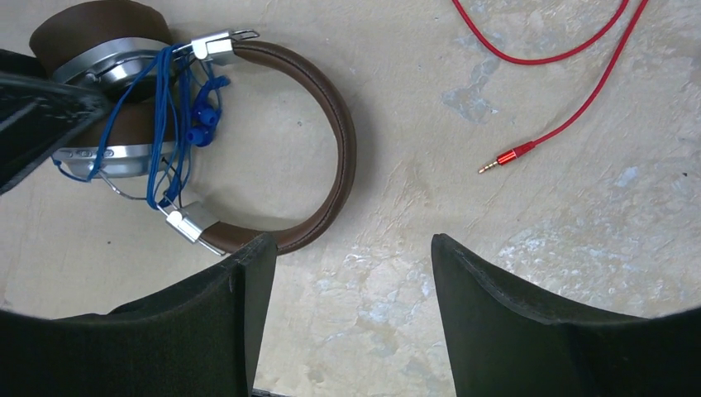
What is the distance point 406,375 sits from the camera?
0.915 ft

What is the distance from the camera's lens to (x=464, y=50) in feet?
0.77

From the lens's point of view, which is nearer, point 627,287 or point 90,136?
point 90,136

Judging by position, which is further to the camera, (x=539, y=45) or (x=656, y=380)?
(x=539, y=45)

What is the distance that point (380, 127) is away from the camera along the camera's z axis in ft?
0.83

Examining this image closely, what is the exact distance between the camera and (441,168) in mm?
250

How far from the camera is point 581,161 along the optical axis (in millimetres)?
233

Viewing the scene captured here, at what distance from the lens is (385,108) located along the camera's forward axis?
0.821ft

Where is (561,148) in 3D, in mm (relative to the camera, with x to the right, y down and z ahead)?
(134, -37, 234)

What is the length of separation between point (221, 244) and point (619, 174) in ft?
0.89

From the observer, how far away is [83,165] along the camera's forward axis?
22.5cm

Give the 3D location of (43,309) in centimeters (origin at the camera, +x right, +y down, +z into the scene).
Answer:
(-29.7, 9.9, 33.5)

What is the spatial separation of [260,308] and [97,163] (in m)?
0.17

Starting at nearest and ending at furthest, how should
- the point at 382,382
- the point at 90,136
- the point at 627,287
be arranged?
1. the point at 90,136
2. the point at 627,287
3. the point at 382,382

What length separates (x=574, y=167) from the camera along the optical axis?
23.4 cm

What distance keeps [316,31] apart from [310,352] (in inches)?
9.64

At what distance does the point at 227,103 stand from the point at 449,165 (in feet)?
0.56
